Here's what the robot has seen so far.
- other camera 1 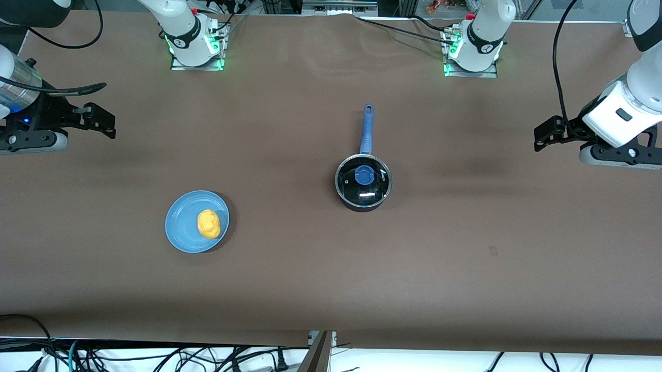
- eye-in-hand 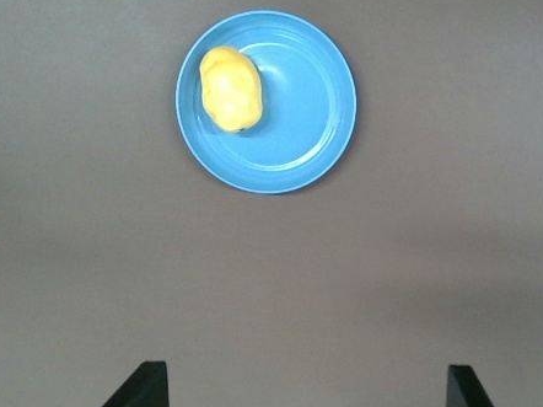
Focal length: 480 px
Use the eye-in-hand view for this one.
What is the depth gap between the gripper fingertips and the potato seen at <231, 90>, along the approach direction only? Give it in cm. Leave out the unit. 35.1
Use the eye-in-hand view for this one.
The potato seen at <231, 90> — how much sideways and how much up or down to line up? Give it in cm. left by 10.3, up by 13.7
